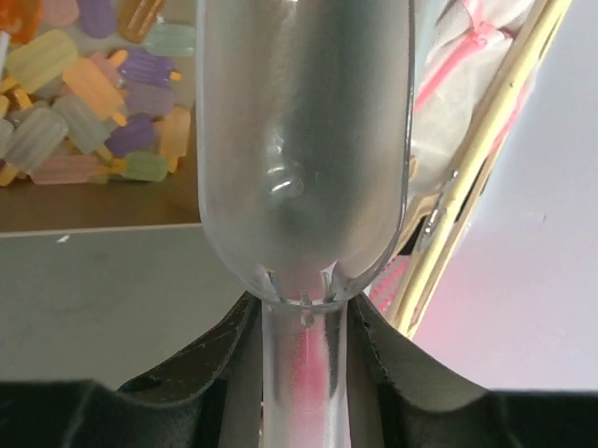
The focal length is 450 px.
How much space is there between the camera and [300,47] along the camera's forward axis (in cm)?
13.8

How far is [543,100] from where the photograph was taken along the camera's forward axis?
42.7cm

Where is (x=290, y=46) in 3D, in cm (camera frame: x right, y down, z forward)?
(-0.2, -5.4, 13.8)

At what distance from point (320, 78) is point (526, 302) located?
1.629ft

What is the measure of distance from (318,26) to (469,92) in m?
0.194

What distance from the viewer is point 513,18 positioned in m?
0.291

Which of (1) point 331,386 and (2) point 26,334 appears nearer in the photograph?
(1) point 331,386

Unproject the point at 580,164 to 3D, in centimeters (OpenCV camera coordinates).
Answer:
(27.7, -5.9, 42.8)

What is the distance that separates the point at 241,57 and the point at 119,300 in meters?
0.200

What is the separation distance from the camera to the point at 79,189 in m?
0.209

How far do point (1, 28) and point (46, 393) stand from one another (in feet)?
0.555

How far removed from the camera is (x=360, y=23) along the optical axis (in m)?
0.138

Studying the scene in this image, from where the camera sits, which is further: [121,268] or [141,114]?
[121,268]

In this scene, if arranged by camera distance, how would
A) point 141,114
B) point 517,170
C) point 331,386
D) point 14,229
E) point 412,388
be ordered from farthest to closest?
point 517,170, point 141,114, point 14,229, point 331,386, point 412,388

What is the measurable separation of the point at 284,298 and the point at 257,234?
0.92 inches

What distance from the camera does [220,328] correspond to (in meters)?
0.104

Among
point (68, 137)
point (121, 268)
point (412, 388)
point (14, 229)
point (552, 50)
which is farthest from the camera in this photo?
point (552, 50)

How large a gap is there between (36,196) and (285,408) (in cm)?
13.5

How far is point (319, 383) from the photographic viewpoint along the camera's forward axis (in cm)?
12.5

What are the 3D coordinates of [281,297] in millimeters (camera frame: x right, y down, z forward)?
(-5, 21, 130)

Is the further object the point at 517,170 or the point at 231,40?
the point at 517,170

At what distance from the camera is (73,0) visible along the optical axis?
18.2cm

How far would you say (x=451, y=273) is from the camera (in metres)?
0.594
